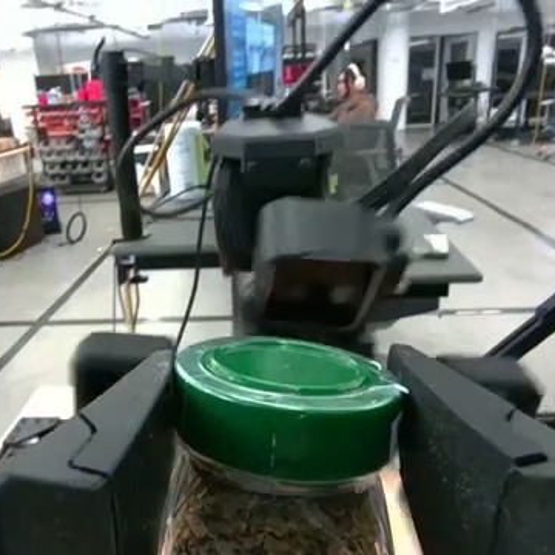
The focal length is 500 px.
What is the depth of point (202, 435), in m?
0.084
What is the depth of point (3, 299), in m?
3.621
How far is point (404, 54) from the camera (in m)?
5.051
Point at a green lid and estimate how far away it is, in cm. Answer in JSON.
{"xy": [290, 406], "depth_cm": 7.9}
